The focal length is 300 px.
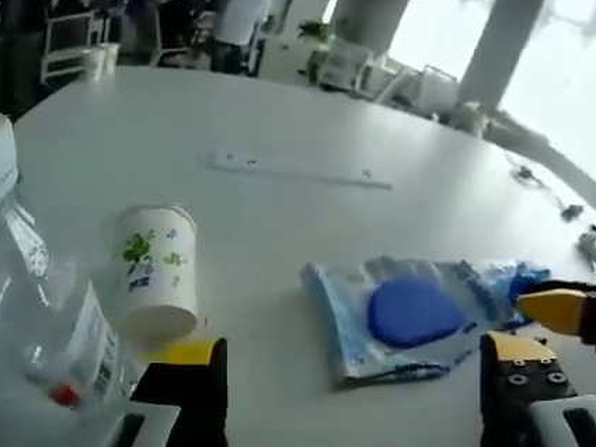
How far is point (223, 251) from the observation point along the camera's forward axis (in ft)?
0.913

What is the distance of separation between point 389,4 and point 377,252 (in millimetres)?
5109

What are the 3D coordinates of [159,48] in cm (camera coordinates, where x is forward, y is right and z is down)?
(189.0, -116.8, -135.3)

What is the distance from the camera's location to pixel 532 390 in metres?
0.056

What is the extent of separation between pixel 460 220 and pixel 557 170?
2035 mm

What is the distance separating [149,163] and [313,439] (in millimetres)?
364

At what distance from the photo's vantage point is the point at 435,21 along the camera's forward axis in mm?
2856

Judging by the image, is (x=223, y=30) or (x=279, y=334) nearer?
(x=279, y=334)

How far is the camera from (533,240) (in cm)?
47.1

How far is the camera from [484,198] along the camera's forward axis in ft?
1.866

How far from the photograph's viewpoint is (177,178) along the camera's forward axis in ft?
1.152

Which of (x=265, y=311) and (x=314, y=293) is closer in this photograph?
(x=265, y=311)

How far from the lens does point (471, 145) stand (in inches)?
39.01

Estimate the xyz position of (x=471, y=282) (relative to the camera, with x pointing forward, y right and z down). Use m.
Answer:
(0.294, 0.196, 0.070)

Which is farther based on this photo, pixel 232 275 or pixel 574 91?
pixel 574 91

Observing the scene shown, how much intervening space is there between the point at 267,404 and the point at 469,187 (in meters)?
0.620

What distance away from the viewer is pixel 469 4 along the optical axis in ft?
7.538

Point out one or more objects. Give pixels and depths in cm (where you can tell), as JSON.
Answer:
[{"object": "paper cup", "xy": [156, 269], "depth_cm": 17.3}, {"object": "clear plastic bottle", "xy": [21, 285]}, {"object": "white counter", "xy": [289, 220], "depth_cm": 34.0}]
